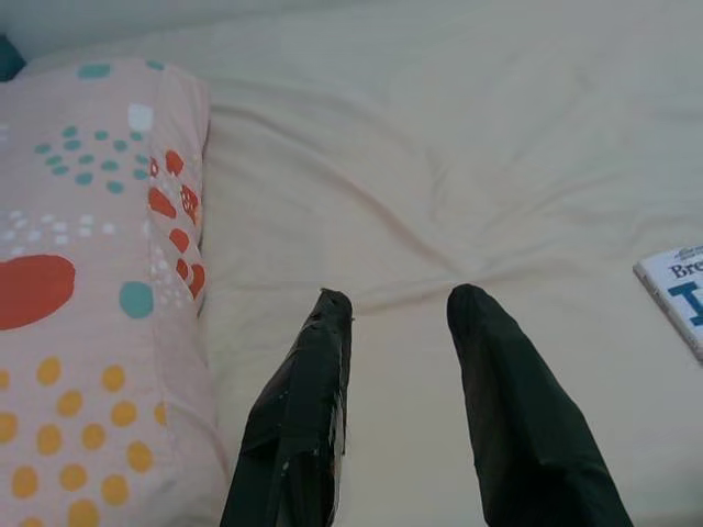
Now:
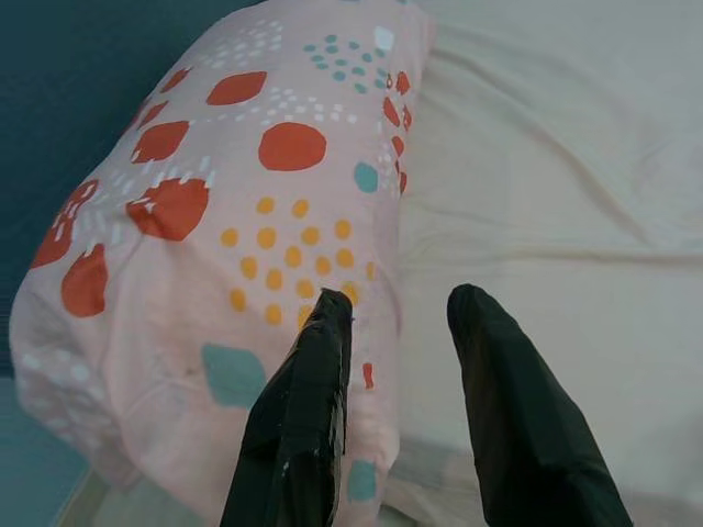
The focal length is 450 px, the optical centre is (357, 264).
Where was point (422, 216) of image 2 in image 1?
[234, 300]
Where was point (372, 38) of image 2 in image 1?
[125, 120]
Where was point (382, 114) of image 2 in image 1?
[149, 211]
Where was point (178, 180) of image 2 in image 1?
out of view
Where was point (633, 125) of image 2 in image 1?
[417, 153]
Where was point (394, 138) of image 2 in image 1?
[173, 233]
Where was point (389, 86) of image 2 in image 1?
[154, 172]
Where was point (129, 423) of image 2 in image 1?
out of view
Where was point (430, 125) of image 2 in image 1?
[225, 192]
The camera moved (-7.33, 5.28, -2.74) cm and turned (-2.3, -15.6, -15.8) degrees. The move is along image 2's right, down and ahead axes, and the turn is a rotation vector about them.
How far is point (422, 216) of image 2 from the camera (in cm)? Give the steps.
Same point in image 1: (234, 300)
Lens distortion: small
Without the rotation = (234, 300) rotated by (2.3, 15.6, 15.8) degrees = (356, 264)
Disparity in x = 356 − 422 = -66 px
Pixels from centre = 356 − 357 = -1 px
Depth = (focal length × move right − pixels from centre × move ahead) ÷ disparity = (450 × (-7.33) − (-1) × (-2.74)) ÷ (-66) = (-3298.5 − 2.74) ÷ (-66) = -3301.24 ÷ (-66) = 50.0 cm
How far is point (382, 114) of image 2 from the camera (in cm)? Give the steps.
Same point in image 1: (149, 211)
Lens distortion: small
Without the rotation = (149, 211) rotated by (2.3, 15.6, 15.8) degrees = (304, 163)
Disparity in x = 304 − 382 = -78 px
Pixels from centre = 304 − 357 = -53 px
Depth = (focal length × move right − pixels from centre × move ahead) ÷ disparity = (450 × (-7.33) − (-53) × (-2.74)) ÷ (-78) = (-3298.5 − 145.22) ÷ (-78) = -3443.72 ÷ (-78) = 44.2 cm
